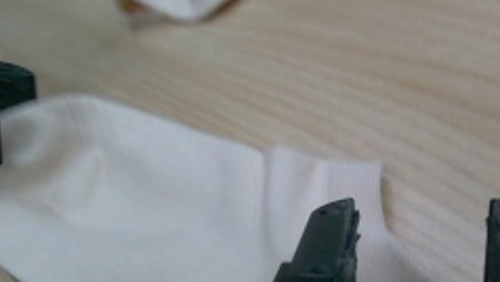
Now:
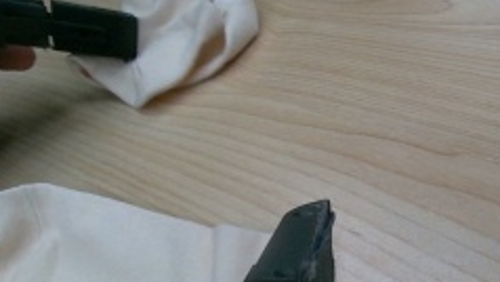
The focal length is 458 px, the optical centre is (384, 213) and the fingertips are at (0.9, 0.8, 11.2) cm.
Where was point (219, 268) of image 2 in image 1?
[271, 192]
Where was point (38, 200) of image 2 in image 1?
[81, 115]
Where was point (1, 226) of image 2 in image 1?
[43, 138]
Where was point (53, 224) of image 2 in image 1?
[96, 139]
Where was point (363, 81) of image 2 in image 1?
[426, 9]
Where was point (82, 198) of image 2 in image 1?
[127, 116]
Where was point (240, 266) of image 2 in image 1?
[294, 191]
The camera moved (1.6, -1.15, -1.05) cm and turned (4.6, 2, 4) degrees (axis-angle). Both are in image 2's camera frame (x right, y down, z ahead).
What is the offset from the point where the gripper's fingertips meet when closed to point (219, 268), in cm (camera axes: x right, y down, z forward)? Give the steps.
Match in image 1: (271, 192)
Lens distortion: small
With the camera's turn undone = (271, 192) rotated by (-4.6, -2, -4) degrees = (254, 237)
Parallax in x = 254 - 219 = 35 px
Pixels from centre = 254 - 384 = -130 px
Depth = (focal length × move right - pixels from centre × move ahead) / parallax = (458 × 1.6 - (-130) × (-1.05)) / 35 = (732.8 - 136.5) / 35 = 596.3 / 35 = 17.0 cm
Right of the camera = (x - centre x) × depth / focal length = (219 - 384) × 17.0 / 458 = -6.1 cm
Down from the camera = (y - centre y) × depth / focal length = (268 - 213) × 17.0 / 458 = 2.0 cm
Offset = (right, down, depth) - fingertips = (-6.1, 2.0, 17.0) - (0.9, 0.8, 11.2) = (-7.0, 1.2, 5.8) cm
Is that point where the fingertips would close? no
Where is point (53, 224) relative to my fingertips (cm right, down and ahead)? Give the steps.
Match in image 1: (96, 139)
Lens distortion: small
With the camera's turn undone = (96, 139) rotated by (-4.6, -2, -4) degrees = (72, 196)
Parallax in y = 196 - 224 = -28 px
Pixels from centre = 196 - 213 = -17 px
Depth = (focal length × move down - pixels from centre × move ahead) / parallax = (458 × (-1.15) - (-17) × (-1.05)) / (-28) = (-526.7 - 17.85) / (-28) = -544.55 / (-28) = 19.4 cm
Right of the camera ≈ -14.2 cm
Down from the camera ≈ 0.4 cm
Offset = (right, down, depth) - fingertips = (-14.2, 0.4, 19.4) - (0.9, 0.8, 11.2) = (-15.1, -0.4, 8.2) cm
Is that point where the fingertips would close? no
